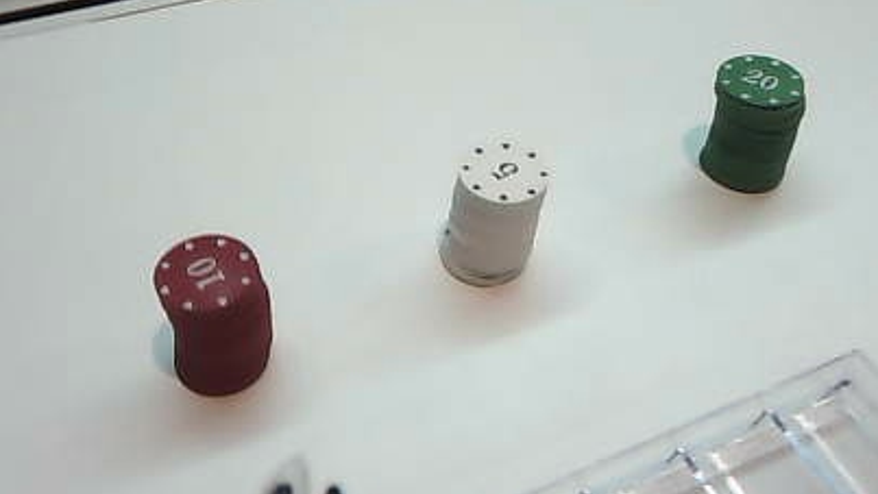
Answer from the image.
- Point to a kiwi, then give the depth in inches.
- no kiwi in view
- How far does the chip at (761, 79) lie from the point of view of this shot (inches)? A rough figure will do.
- 18 inches
